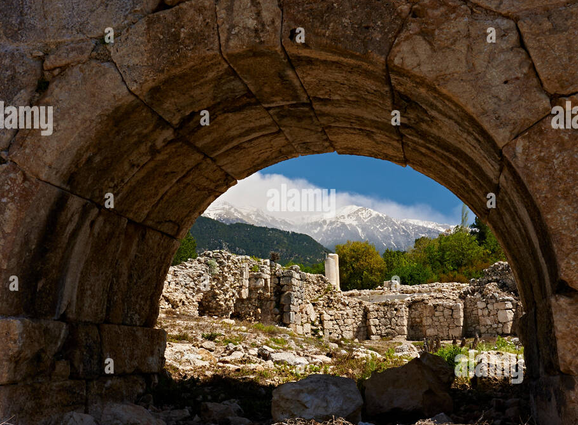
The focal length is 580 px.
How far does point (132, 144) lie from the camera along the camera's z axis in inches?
180

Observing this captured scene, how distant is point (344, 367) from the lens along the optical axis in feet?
32.1

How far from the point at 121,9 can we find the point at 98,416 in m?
3.11

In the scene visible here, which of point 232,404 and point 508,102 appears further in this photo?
point 232,404

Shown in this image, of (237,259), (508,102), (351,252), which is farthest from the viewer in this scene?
(351,252)

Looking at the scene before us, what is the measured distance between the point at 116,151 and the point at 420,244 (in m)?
58.0

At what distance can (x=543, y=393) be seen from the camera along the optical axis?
384cm

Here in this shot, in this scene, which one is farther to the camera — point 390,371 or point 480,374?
point 480,374

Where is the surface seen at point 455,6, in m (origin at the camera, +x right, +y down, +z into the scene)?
(1.05, -1.30, 3.69)

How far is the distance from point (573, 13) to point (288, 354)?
7976 mm

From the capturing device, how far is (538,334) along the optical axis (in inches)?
158

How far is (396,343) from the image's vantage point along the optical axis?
18.5 meters

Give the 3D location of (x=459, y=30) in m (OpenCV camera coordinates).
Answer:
(1.06, -1.13, 3.64)

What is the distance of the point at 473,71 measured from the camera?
3.59 metres

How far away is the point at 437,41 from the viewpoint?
367 cm

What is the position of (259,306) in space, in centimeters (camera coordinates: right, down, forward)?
(-95, 303, 1870)

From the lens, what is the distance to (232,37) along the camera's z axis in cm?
400

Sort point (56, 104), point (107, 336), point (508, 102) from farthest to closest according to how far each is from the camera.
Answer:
point (107, 336)
point (56, 104)
point (508, 102)

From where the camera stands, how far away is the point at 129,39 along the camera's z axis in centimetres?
421

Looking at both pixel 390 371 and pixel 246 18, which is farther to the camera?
pixel 390 371

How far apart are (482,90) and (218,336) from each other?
28.9ft

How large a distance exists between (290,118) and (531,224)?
226 cm

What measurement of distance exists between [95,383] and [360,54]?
335 cm
